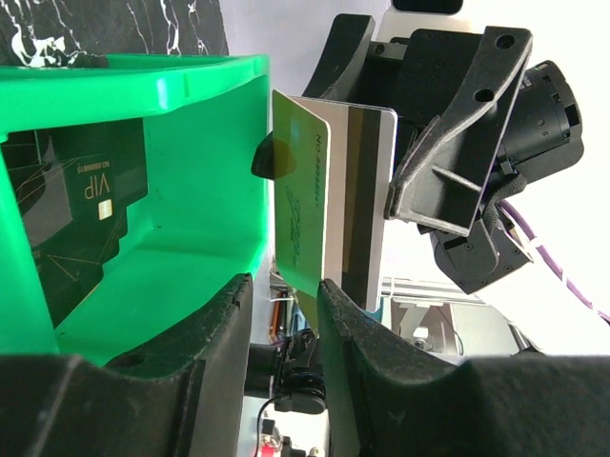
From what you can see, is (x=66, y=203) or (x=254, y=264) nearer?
(x=66, y=203)

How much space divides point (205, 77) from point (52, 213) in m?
0.088

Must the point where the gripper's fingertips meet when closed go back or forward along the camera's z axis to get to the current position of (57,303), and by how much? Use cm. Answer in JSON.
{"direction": "forward", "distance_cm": 2.2}

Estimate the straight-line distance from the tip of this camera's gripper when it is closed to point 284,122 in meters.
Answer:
0.060

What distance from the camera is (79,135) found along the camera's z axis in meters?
0.176

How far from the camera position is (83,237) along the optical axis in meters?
0.184

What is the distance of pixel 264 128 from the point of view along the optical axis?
23.4 cm

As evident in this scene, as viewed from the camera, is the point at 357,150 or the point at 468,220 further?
the point at 468,220

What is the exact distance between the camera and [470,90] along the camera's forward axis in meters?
0.190

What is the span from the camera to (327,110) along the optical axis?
0.478ft

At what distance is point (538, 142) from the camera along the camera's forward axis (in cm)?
27.1

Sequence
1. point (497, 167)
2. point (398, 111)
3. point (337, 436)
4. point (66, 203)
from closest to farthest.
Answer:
point (337, 436) → point (66, 203) → point (398, 111) → point (497, 167)

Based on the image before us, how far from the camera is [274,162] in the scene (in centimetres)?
16.9

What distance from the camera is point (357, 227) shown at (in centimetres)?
15.5

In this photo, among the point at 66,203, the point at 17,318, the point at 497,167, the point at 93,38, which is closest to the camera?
the point at 17,318

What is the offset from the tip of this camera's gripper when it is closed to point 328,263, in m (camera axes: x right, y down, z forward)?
(0.017, -0.005, 0.016)

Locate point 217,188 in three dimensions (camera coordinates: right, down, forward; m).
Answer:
(-0.053, -0.025, 0.251)

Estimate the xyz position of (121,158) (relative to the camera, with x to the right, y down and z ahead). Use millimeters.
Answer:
(-96, -37, 212)

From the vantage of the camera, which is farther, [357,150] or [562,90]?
[562,90]

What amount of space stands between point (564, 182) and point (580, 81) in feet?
0.500

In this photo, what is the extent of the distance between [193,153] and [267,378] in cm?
30.8

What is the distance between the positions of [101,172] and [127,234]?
0.053 m

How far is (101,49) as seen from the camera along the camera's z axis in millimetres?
204

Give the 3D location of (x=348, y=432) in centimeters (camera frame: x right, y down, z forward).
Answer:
(0.7, 3.4, 6.9)

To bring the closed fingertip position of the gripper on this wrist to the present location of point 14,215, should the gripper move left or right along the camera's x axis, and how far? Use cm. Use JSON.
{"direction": "left", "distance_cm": 6.4}

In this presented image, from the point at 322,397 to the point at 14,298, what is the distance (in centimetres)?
38.8

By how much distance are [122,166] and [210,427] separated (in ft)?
0.578
